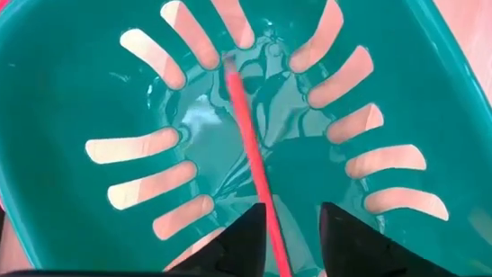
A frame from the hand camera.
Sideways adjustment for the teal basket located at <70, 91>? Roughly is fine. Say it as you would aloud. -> left: eleven centimetres
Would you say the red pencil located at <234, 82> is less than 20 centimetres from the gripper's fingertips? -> yep
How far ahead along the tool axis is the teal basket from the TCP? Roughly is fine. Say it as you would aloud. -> five centimetres
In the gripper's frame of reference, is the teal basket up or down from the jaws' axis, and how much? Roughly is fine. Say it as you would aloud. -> up: four centimetres
